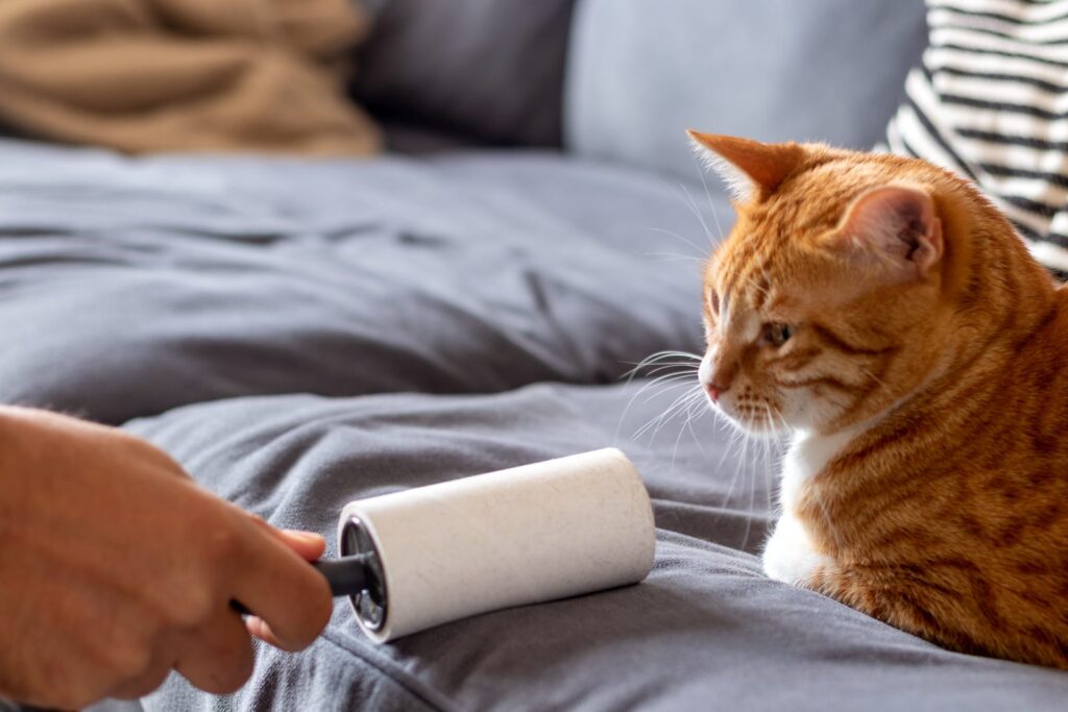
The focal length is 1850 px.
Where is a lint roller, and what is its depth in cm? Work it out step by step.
Pixel: (492, 541)
Endpoints: (329, 577), (650, 509)
Size in pixels = √((650 − 329)² + (577 − 509)²) = 328 px
Actual size ≈ 10.0 cm
Depth = focal length × actual size / size in pixels = 1850 × 10.0 / 328 = 56.4 cm
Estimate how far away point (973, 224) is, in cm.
62.5
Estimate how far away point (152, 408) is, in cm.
75.5
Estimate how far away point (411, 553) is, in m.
0.553
